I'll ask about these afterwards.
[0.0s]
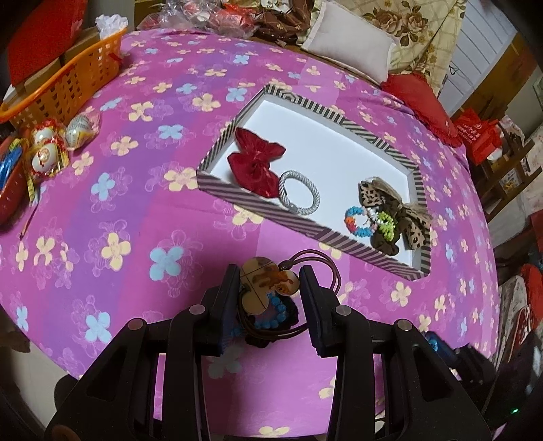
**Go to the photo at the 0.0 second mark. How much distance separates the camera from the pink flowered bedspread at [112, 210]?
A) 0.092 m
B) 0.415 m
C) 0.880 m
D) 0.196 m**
D

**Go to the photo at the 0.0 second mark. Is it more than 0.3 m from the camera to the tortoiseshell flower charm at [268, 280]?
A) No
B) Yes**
A

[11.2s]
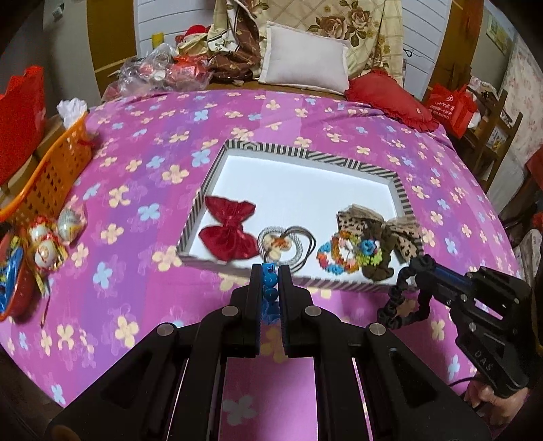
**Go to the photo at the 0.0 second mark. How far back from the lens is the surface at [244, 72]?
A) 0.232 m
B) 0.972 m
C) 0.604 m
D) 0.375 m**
D

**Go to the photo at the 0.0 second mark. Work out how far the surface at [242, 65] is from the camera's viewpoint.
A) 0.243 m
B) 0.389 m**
B

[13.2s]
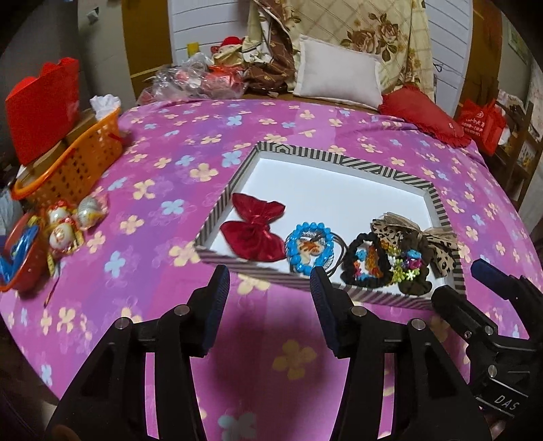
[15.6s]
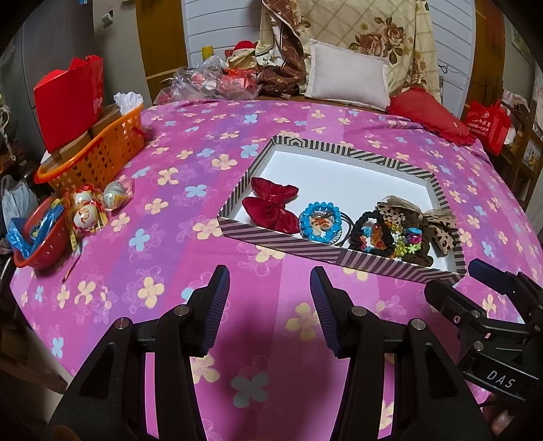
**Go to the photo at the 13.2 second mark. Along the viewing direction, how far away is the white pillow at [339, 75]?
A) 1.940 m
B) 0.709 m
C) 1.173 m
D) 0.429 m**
B

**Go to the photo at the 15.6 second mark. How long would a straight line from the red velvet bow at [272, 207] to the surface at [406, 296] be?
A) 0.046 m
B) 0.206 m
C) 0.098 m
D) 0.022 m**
B

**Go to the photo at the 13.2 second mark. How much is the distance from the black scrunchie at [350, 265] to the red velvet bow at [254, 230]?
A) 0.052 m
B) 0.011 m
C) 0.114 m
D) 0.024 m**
C

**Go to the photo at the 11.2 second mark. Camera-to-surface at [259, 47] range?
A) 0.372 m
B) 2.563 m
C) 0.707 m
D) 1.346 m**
C

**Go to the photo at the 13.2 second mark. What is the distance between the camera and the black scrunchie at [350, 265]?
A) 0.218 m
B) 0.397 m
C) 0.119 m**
A

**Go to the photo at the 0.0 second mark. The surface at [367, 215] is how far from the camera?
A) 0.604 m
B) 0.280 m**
B

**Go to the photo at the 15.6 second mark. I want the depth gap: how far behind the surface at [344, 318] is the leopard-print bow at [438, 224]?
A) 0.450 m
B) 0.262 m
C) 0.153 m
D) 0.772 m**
C

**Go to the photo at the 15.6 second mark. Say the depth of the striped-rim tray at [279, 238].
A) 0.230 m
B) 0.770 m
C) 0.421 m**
A

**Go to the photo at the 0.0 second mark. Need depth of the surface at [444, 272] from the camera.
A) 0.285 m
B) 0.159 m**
A

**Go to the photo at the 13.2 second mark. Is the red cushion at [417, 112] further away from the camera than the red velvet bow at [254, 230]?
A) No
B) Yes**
B

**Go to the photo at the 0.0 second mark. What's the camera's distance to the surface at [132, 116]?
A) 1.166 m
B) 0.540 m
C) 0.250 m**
C

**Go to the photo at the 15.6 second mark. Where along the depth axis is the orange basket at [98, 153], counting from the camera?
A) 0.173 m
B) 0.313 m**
B

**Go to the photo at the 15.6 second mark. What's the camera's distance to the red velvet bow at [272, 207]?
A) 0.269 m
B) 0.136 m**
A

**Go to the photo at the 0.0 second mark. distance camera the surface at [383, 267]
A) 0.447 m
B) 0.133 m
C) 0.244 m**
C

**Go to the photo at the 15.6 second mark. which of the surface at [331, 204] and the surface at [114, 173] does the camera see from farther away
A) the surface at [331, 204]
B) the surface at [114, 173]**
B

